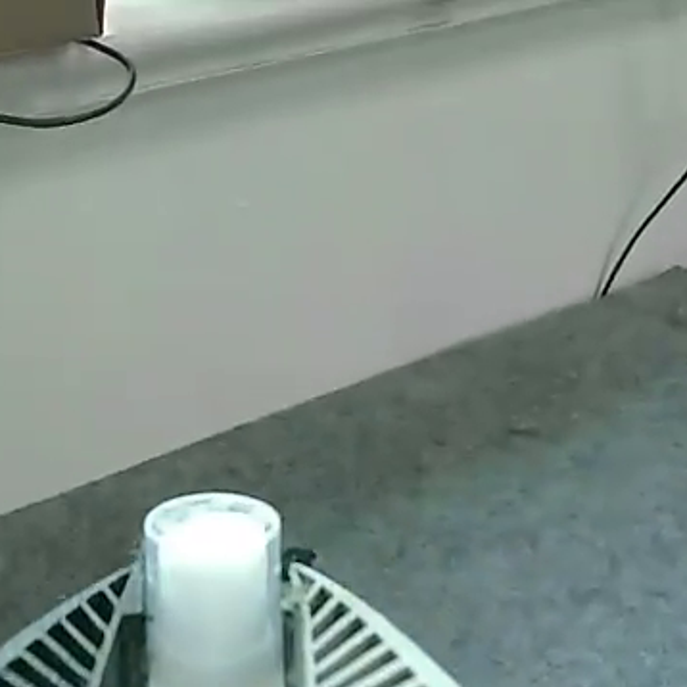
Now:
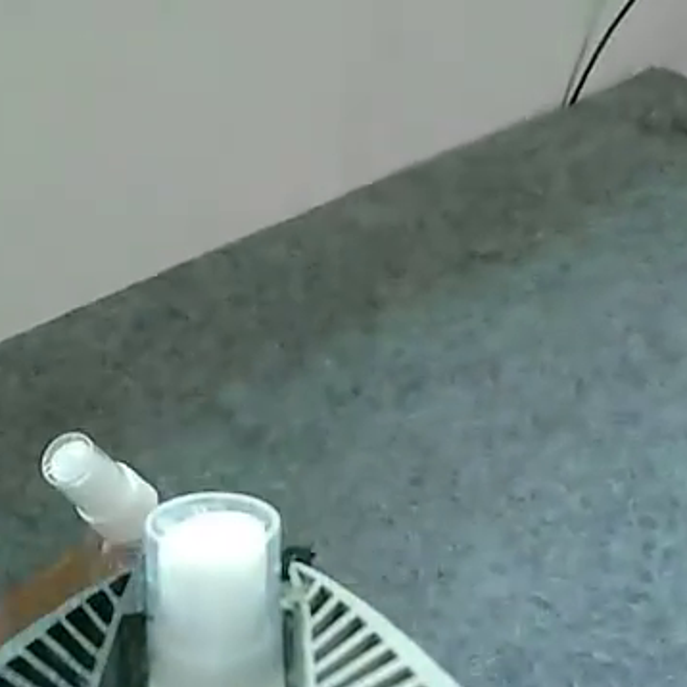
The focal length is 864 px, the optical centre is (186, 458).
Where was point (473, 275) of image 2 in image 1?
[511, 450]
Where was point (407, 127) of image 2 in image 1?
[451, 314]
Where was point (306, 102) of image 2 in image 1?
[360, 292]
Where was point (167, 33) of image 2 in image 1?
[244, 235]
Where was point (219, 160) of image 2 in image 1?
[282, 338]
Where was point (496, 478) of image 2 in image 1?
[535, 644]
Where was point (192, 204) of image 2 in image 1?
[255, 374]
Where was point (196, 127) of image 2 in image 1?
[263, 310]
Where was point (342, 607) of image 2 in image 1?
on the gripper
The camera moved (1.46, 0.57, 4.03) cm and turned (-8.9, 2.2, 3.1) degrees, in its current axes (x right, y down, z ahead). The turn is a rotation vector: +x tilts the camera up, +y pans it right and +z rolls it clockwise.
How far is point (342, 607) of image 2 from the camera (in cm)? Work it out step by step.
Match in image 1: it moves with the camera, so can't triangulate
Depth ≈ 12.1 cm
